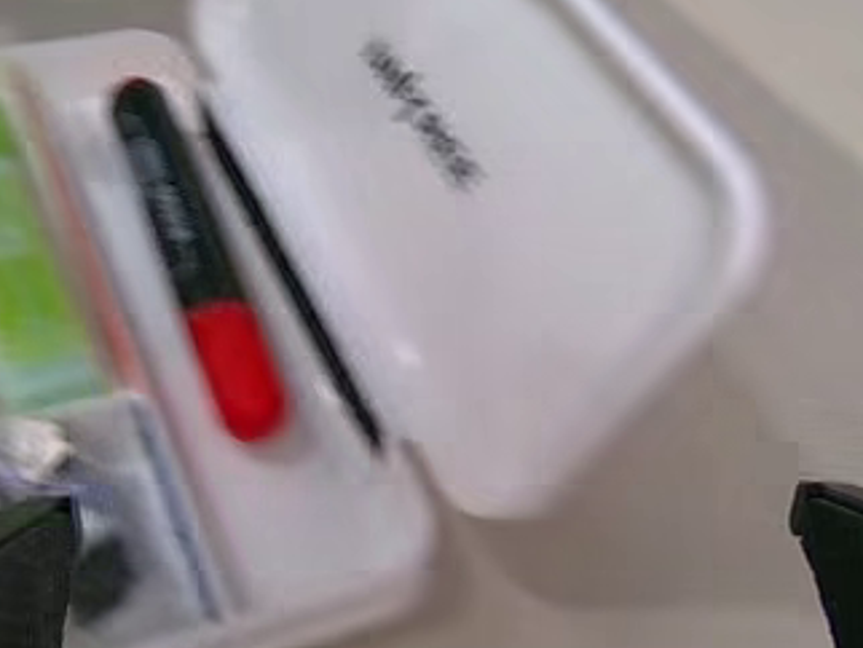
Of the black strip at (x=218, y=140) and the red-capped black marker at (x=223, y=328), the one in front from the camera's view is the red-capped black marker.
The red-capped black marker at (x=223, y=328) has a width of 0.6 inches.
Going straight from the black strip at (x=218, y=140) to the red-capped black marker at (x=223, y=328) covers 3.0 inches.
